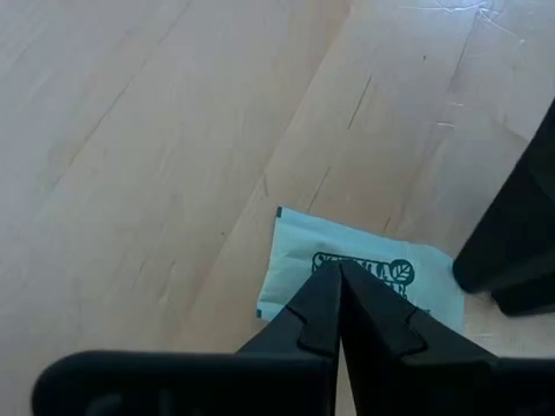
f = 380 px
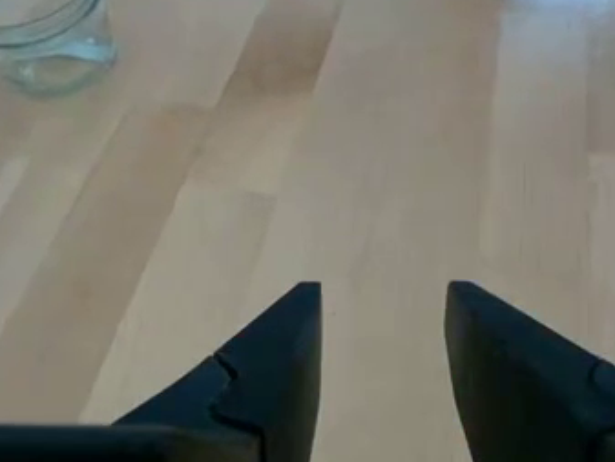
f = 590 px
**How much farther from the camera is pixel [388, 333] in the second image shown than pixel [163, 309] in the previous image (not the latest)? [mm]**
150

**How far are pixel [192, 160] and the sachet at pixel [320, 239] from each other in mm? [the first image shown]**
42

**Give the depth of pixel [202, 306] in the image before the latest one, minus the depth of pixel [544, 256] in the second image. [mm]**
-163

